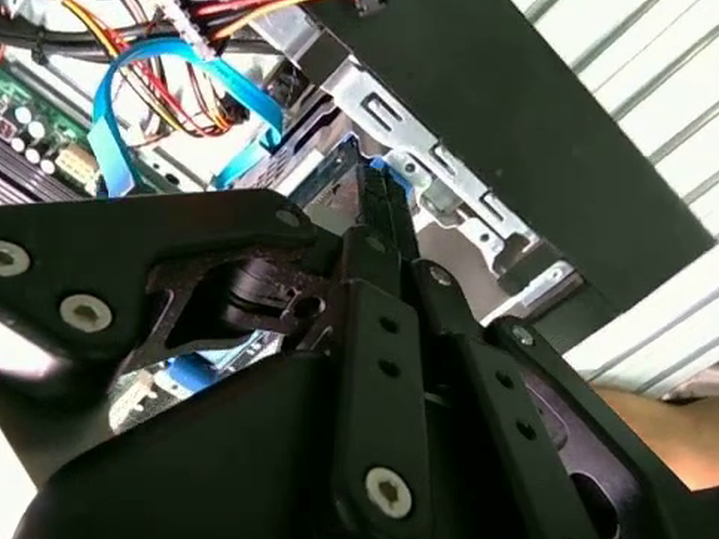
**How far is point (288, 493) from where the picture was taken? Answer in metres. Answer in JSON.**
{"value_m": 0.069}

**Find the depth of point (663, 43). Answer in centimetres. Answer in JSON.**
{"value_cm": 32.1}

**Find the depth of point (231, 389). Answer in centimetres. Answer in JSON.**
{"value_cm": 7.8}

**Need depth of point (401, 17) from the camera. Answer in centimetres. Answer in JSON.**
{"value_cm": 14.2}

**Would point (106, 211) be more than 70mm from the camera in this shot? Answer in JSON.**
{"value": true}

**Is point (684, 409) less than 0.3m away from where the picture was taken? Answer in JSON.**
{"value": false}

